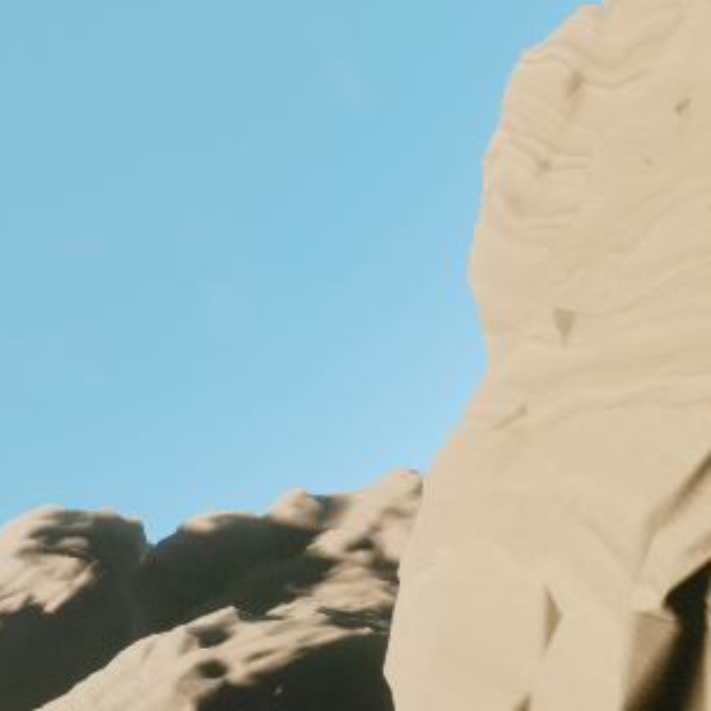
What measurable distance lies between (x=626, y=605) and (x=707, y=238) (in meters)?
6.08

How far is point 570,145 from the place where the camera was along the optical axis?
22.4m

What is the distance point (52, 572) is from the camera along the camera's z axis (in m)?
73.4

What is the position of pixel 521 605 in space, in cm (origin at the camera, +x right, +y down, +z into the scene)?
(228, 336, 966)

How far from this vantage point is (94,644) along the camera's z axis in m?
69.8

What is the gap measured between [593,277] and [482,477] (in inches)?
256

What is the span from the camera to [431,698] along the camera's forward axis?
432 inches

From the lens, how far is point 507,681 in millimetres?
9349

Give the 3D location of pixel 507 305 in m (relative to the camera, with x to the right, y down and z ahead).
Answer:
(4.73, -1.50, 22.06)

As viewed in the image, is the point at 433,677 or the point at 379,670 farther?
the point at 379,670

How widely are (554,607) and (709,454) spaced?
117 inches

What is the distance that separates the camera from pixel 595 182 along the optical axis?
1887cm

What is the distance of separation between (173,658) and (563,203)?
4470cm

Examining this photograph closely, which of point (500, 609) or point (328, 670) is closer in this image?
point (500, 609)

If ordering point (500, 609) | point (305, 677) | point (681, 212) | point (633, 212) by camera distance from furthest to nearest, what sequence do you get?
1. point (305, 677)
2. point (633, 212)
3. point (681, 212)
4. point (500, 609)

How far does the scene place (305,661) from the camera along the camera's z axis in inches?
2040

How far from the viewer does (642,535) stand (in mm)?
8561

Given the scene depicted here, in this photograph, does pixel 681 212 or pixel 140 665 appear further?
pixel 140 665

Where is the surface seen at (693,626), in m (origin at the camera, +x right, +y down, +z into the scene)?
(4.19, 3.34, 8.53)

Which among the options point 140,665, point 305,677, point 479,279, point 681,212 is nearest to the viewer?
point 681,212

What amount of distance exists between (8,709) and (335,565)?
30343 millimetres

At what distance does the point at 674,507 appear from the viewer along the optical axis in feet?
27.5

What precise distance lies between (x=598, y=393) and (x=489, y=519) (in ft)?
8.09
